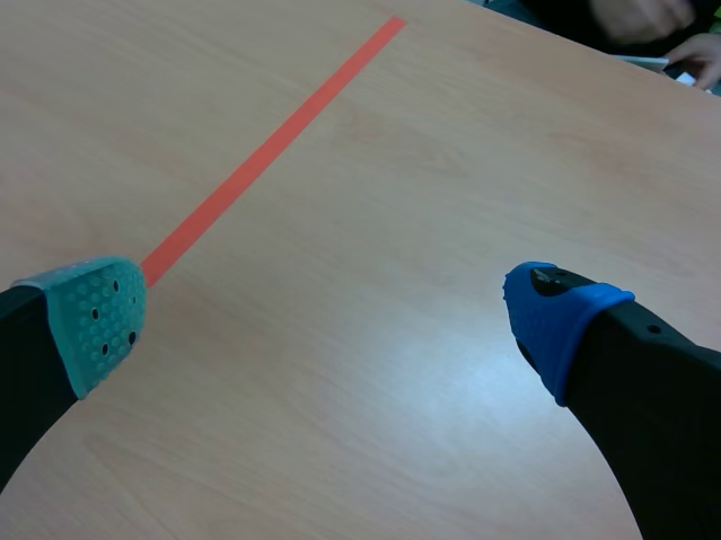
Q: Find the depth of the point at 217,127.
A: 41.2 cm.
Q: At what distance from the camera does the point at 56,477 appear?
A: 25.6 cm.
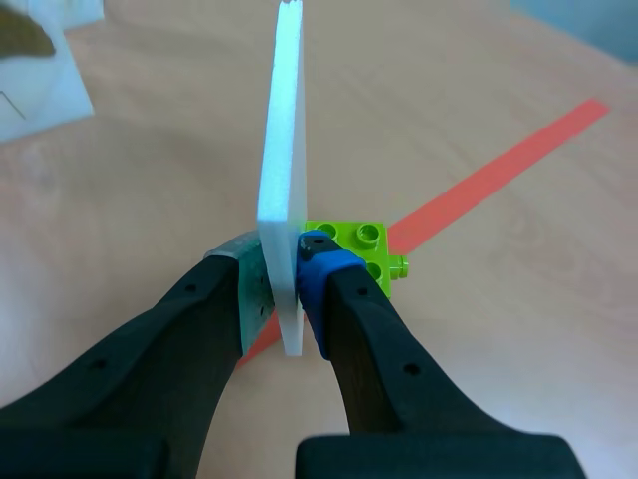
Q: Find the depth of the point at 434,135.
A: 30.3 cm.
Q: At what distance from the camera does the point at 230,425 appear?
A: 16.8 cm.
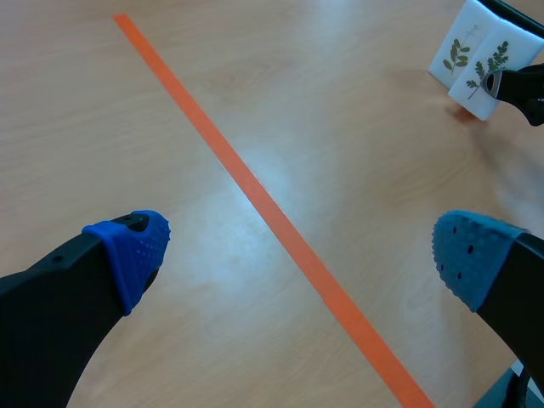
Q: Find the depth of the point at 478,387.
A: 24.6 cm.
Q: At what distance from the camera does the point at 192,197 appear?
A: 30.0 cm.
